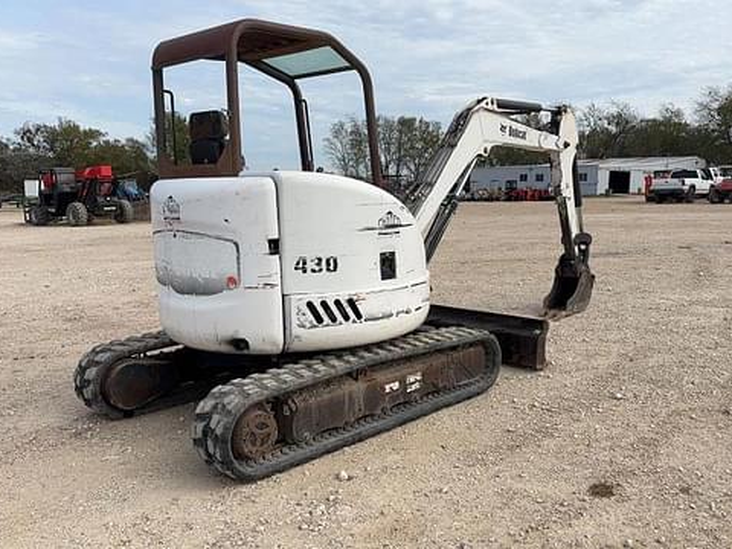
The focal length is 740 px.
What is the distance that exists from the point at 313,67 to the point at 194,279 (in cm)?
207

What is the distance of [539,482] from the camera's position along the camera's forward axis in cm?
436

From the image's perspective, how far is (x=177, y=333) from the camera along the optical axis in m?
5.20

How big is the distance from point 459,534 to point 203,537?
1.32m

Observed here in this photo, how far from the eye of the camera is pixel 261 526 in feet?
13.0

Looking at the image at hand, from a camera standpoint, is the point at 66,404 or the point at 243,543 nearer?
the point at 243,543

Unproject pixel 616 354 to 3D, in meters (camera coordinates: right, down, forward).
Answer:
(2.44, 0.78, 7.12)

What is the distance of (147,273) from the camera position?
557 inches

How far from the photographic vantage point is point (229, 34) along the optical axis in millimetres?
4868

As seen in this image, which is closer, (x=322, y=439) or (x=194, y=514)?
(x=194, y=514)

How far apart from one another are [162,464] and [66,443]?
94cm

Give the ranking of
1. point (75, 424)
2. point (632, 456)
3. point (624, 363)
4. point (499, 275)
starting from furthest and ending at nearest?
1. point (499, 275)
2. point (624, 363)
3. point (75, 424)
4. point (632, 456)

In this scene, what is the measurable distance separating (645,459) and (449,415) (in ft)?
4.91

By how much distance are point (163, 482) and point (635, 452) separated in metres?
2.98

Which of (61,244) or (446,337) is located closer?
(446,337)

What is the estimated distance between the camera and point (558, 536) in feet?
12.2

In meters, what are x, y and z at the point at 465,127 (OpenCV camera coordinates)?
(0.92, -1.35, 6.78)

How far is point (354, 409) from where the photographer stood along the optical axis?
508 centimetres

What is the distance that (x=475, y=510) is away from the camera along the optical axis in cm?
404

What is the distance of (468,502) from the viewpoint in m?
4.14

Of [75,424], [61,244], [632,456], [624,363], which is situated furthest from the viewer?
[61,244]

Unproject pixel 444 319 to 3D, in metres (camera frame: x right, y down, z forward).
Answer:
(0.77, 0.44, 7.22)

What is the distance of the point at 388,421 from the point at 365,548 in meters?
1.56
